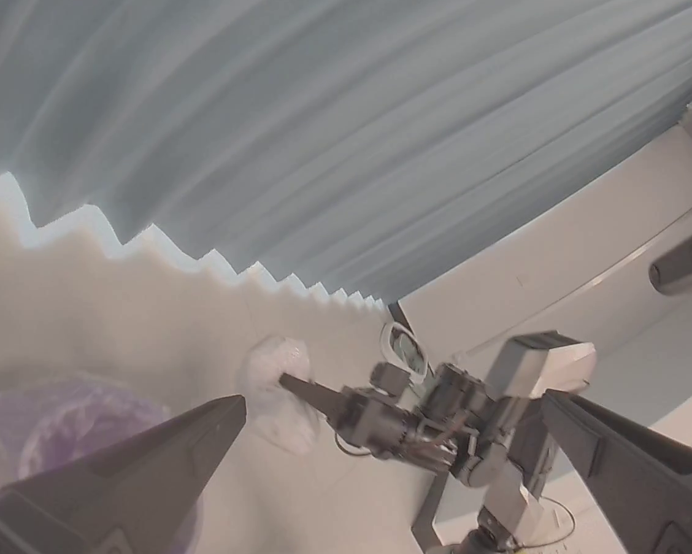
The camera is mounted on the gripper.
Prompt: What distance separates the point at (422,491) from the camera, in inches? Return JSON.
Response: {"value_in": 50.7}

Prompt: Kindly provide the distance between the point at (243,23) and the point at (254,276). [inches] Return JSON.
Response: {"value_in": 33.3}

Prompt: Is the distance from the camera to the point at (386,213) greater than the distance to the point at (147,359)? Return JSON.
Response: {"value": true}

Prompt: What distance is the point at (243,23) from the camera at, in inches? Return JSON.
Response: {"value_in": 15.6}

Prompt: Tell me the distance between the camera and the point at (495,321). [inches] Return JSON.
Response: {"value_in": 80.0}

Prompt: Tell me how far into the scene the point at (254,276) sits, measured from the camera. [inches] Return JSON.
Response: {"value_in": 44.6}

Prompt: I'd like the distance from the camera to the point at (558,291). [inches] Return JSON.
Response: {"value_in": 72.2}

